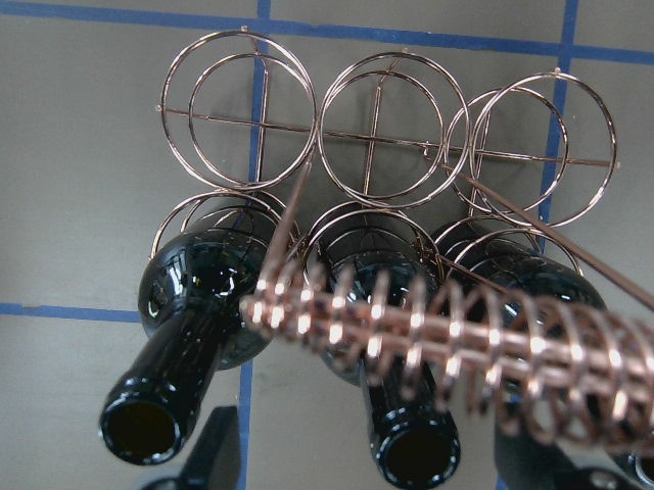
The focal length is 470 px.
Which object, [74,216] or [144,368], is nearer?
[144,368]

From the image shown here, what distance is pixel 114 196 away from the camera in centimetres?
37.6

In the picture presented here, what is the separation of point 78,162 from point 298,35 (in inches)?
7.84

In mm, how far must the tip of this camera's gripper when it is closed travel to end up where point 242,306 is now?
76

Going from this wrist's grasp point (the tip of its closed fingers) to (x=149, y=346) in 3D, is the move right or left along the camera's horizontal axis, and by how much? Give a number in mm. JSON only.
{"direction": "left", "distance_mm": 73}

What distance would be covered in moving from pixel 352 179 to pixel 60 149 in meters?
0.23

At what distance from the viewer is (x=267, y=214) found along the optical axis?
1.041 ft

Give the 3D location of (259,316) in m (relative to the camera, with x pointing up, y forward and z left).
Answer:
(-0.012, 0.075, 0.012)

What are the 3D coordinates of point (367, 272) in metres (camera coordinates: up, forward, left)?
(-0.015, 0.234, -0.017)

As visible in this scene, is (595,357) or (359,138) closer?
(595,357)

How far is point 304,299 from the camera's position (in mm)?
77

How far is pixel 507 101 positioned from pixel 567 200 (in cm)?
9.5

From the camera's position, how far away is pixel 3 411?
1.342 ft

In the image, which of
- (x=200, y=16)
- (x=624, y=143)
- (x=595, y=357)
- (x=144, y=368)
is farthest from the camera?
(x=624, y=143)

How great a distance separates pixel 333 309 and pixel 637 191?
39.5 centimetres

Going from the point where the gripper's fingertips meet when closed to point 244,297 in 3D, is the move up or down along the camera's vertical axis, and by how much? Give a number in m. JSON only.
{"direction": "up", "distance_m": 0.035}

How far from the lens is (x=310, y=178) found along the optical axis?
376 mm

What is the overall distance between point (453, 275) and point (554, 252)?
152mm

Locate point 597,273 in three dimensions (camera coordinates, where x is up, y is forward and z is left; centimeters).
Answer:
(-2.6, 39.3, -22.0)

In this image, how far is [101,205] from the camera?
0.38 m

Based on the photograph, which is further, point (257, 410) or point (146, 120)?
point (257, 410)

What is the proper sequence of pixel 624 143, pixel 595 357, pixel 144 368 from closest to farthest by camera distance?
1. pixel 595 357
2. pixel 144 368
3. pixel 624 143

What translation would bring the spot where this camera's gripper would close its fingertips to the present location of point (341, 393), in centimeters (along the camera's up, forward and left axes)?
(-7.2, 25.1, 0.3)

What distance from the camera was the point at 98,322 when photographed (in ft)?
1.30

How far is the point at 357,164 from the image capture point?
1.232ft

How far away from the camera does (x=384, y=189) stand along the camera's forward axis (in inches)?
14.93

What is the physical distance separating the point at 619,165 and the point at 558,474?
326 millimetres
